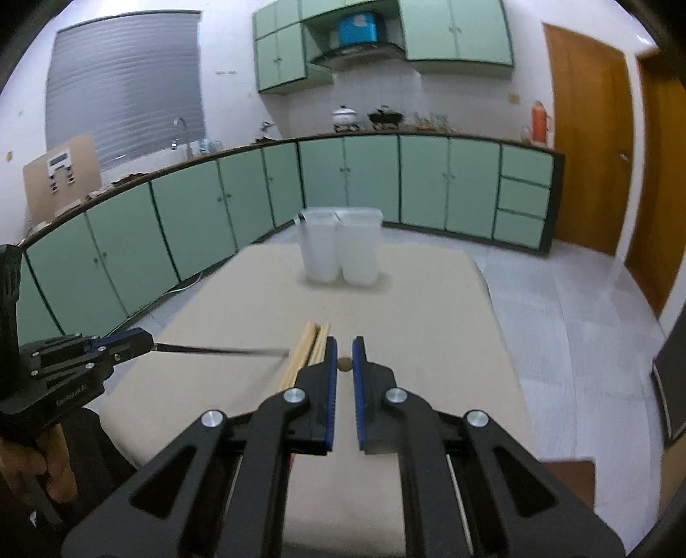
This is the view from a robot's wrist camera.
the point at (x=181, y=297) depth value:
146 cm
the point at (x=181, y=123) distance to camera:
149 cm
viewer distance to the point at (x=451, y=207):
176 cm
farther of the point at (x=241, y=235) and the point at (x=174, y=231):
the point at (x=241, y=235)
